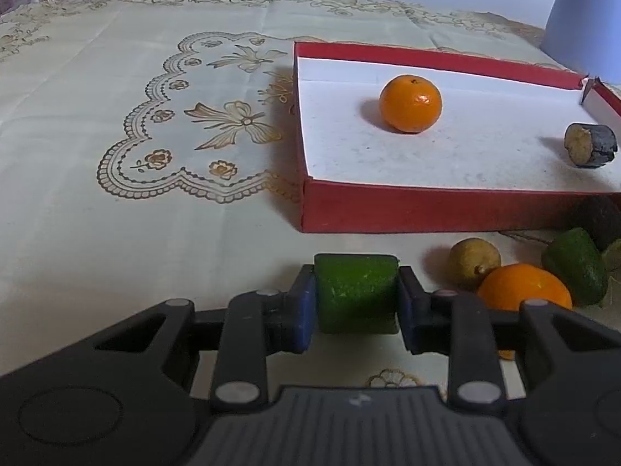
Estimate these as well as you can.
Which horizontal direction in the frame leads the whole orange at x=409, y=99 to the blue kettle?
right
Destination is the whole orange at x=409, y=99. Moving the blue kettle there: closer to the camera or farther from the camera?
closer
Should the blue kettle go down or up in the frame in order to reach the whole orange at x=409, y=99?
down
At a 10 centimetres opening, is the whole orange at x=409, y=99 narrow enough for the gripper fingers? (Y/N)
Y
